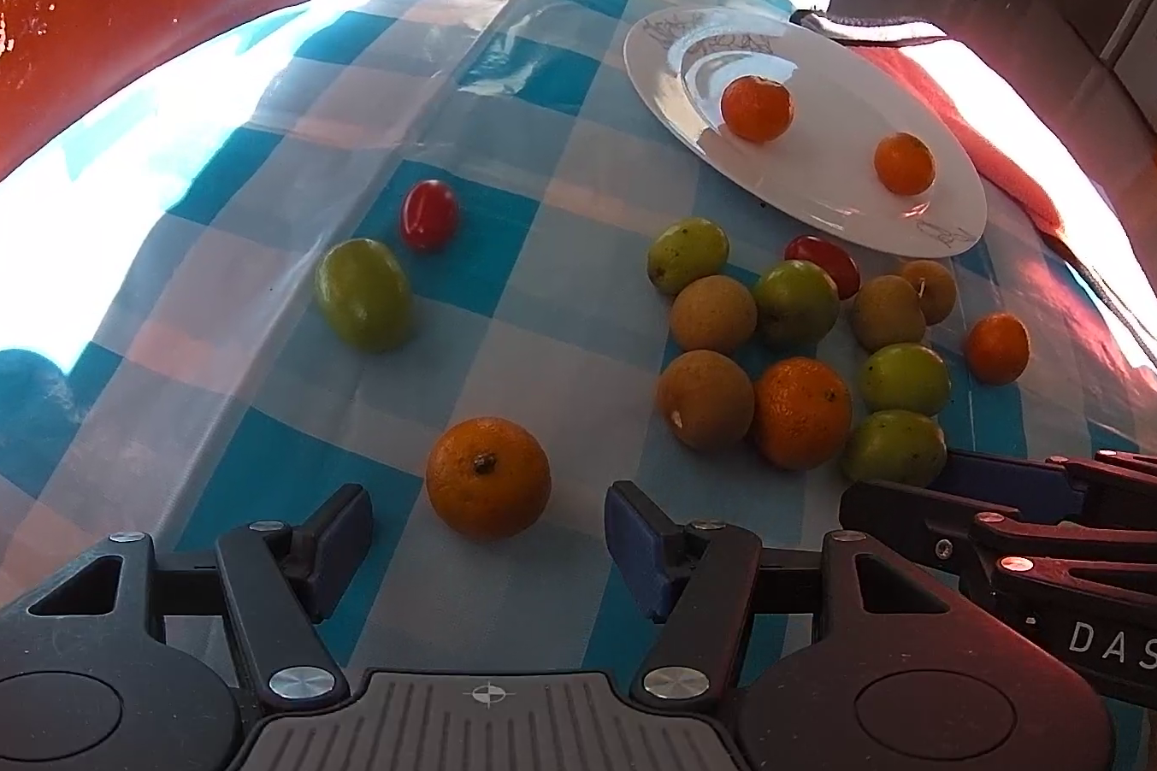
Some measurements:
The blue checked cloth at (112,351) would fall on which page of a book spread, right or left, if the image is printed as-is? left
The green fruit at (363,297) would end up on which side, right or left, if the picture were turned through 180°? right
